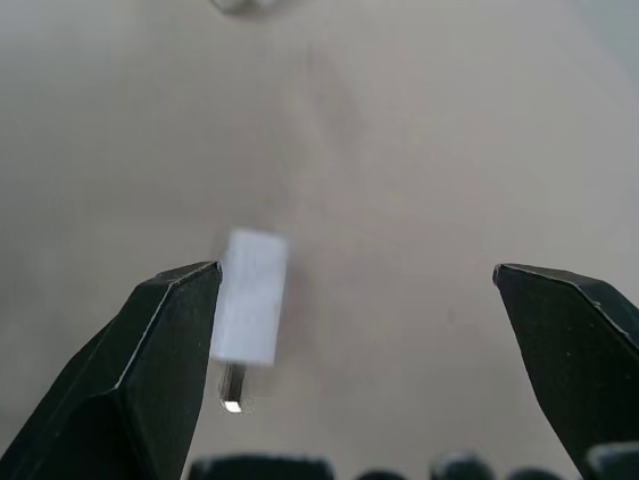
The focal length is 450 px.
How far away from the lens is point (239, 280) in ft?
0.517

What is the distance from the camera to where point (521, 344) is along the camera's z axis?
0.092 meters

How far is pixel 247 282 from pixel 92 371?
98 millimetres

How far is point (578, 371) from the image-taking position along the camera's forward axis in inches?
2.89

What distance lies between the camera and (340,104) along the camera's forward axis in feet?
0.725

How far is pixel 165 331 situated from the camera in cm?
7.1

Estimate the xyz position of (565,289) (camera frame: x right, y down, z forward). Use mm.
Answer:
(42, 8, 76)

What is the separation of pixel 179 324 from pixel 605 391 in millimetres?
68

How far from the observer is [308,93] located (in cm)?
21.6

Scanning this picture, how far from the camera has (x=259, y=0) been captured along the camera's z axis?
0.219 meters

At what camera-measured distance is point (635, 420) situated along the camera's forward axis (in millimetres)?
62

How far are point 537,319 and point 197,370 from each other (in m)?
0.067

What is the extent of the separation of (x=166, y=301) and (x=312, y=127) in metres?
0.154

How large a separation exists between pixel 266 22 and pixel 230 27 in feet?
0.064

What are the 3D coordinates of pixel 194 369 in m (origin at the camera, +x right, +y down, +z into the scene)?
(-0.024, 0.025, 0.087)

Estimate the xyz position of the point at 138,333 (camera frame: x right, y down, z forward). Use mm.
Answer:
(-26, 14, 66)

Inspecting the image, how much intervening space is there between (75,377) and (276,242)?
107 millimetres

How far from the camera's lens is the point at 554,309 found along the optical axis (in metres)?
0.080
